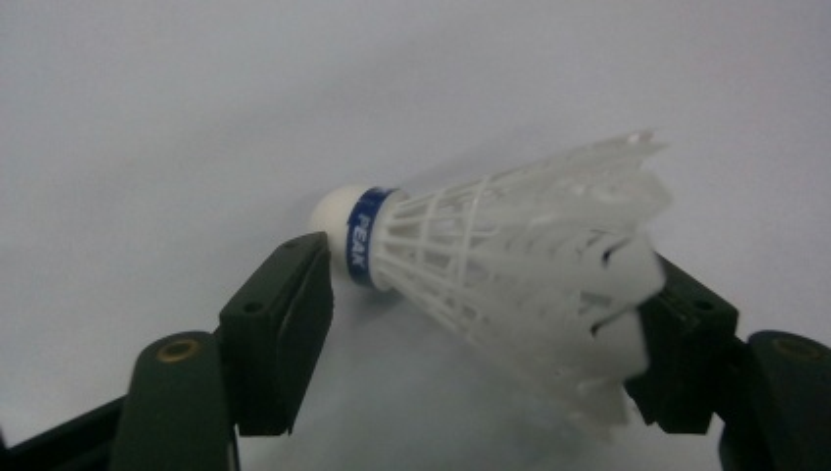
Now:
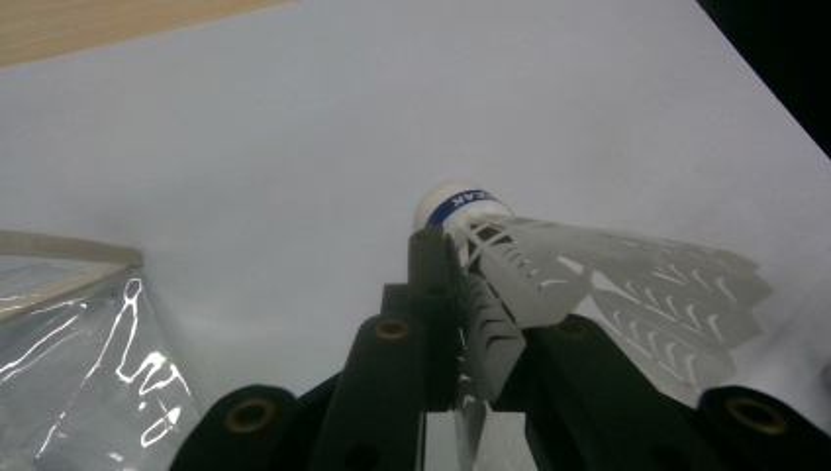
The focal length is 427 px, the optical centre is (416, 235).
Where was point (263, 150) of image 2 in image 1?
[232, 61]
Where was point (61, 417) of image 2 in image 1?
out of view
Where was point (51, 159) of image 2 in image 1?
out of view
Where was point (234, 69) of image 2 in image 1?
out of view
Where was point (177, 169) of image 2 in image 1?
[72, 97]
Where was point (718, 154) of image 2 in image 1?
out of view
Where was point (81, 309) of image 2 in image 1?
out of view
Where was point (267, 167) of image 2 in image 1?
[234, 90]
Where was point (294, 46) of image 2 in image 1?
out of view
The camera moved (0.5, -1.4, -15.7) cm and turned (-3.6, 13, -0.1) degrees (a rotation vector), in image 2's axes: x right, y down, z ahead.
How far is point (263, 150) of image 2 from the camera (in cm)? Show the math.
Same point in image 1: (232, 61)
Lens distortion: small
Without the rotation = (232, 61) rotated by (3.6, -13, 0.1) degrees = (94, 1)
Parallax in x = 94 - 263 = -169 px
Pixels from centre = 94 - 416 = -322 px
Depth = (focal length · move right - pixels from centre · move ahead) / parallax = (427 · 0.5 - (-322) · (-15.7)) / (-169) = (213.5 - 5055.4) / (-169) = -4841.9 / (-169) = 28.7 cm
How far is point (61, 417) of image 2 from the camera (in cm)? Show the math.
Same point in image 1: out of view, so can't triangulate
Estimated depth ≈ 21.3 cm
